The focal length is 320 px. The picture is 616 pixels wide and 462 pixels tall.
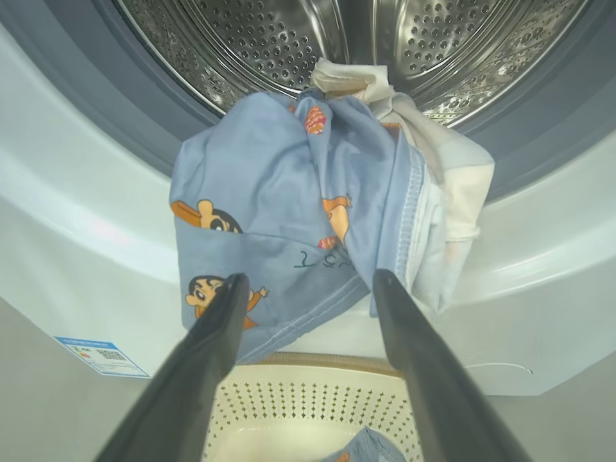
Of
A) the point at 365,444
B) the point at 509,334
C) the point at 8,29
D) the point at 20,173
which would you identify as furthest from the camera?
the point at 365,444

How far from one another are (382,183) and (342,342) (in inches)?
7.70

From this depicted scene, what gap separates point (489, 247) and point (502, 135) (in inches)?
2.98

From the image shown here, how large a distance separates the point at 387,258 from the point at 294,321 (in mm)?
92

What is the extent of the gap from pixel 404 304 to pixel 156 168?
16.8 cm

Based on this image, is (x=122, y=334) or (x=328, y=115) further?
(x=122, y=334)

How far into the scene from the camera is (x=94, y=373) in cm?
44.8

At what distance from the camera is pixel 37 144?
0.179 m

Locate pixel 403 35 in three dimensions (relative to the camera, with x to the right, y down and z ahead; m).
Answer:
(0.133, -0.275, 0.423)

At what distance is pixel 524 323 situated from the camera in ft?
0.833

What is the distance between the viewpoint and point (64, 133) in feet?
0.574

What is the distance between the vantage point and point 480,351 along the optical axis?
29.5 centimetres

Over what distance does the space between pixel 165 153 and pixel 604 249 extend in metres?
0.279

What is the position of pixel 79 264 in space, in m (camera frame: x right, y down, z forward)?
(-0.170, 0.025, 0.234)

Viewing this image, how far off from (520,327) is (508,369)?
9.9cm

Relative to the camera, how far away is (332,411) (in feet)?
1.243

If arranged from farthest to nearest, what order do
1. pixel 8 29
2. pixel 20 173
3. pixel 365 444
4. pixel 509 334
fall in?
pixel 365 444, pixel 509 334, pixel 20 173, pixel 8 29

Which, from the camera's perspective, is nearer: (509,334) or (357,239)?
(357,239)

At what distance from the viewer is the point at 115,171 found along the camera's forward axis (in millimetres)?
192

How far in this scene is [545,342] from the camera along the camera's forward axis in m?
0.277

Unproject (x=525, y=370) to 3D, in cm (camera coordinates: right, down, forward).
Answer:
(23.2, 15.0, 32.5)

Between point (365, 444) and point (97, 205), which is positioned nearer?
point (97, 205)

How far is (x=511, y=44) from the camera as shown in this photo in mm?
374
